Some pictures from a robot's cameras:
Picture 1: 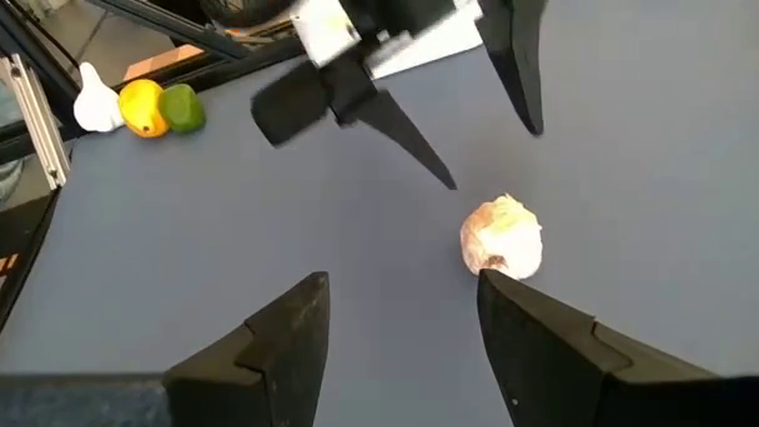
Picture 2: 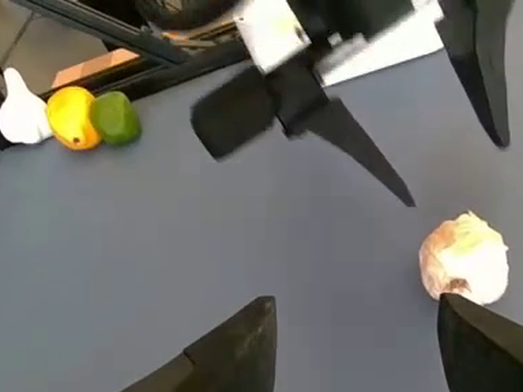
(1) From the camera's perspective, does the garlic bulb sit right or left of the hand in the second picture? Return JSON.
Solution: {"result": "right"}
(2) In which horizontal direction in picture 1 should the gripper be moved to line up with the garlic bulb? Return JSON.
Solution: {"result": "right"}
